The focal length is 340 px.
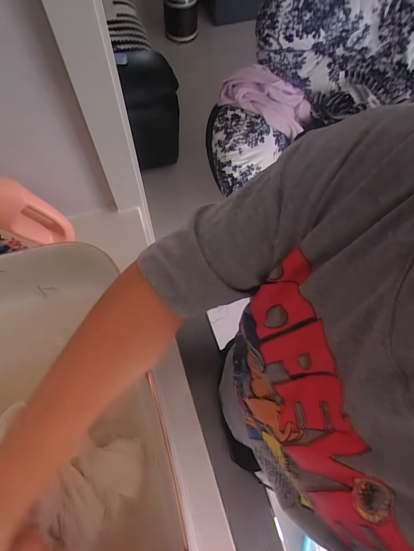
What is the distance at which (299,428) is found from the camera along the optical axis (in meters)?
0.294

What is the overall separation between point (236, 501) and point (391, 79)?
1519 mm

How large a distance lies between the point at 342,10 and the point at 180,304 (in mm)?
1427

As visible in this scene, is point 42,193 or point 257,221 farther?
point 42,193

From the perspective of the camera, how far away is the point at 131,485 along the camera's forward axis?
38.5 cm

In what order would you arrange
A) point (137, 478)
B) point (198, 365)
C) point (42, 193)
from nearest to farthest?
point (137, 478), point (42, 193), point (198, 365)

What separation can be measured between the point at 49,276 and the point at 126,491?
288mm

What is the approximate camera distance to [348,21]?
1240mm

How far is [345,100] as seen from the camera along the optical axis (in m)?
1.341

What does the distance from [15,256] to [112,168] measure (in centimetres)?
20.8

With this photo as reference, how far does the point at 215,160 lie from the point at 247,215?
105.1cm

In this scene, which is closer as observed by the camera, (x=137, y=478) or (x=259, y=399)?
(x=259, y=399)

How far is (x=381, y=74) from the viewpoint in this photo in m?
1.311

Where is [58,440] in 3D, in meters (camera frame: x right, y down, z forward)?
(-0.129, 0.144, 0.291)

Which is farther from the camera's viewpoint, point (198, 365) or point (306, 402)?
point (198, 365)

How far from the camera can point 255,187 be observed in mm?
295

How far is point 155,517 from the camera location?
1.247ft

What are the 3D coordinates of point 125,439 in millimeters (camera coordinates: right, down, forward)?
(-99, 199, 407)

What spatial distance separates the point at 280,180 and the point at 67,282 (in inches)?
13.52

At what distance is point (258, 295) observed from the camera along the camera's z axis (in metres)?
0.316

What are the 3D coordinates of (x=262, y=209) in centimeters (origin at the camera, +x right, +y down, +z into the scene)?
(4.7, -5.5, 27.9)

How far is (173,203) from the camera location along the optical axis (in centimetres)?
149.5

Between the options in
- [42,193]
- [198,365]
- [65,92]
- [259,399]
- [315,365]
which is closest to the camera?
[315,365]
